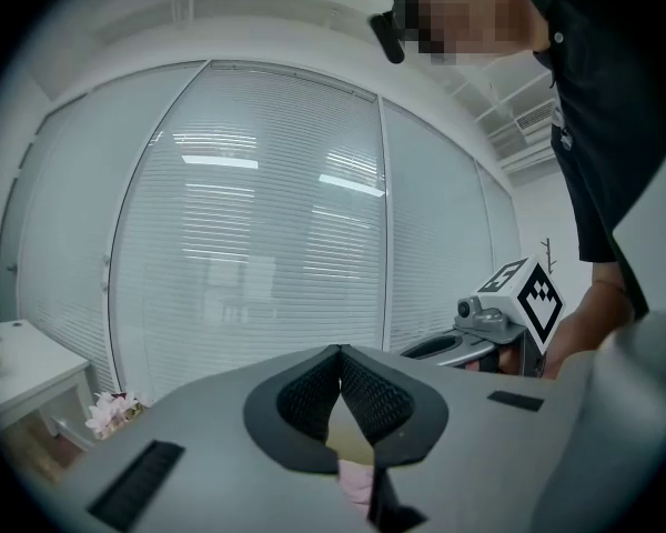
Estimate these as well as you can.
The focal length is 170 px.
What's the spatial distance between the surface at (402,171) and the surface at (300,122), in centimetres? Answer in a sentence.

The direct distance between the surface at (402,171) and the surface at (300,122) works out to 56.7 centimetres.

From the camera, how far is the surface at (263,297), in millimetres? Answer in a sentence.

Measured from the camera, the surface at (263,297) is 534 millimetres away.

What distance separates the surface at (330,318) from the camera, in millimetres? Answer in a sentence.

Relative to the camera, the surface at (330,318) sits at a depth of 602 millimetres.

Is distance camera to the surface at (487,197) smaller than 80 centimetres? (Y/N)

N.

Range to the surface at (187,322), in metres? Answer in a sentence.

The estimated depth of the surface at (187,322) from the camera is 0.444 metres.

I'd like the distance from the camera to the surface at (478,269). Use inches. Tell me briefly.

The surface at (478,269) is at a depth of 37.9 inches.

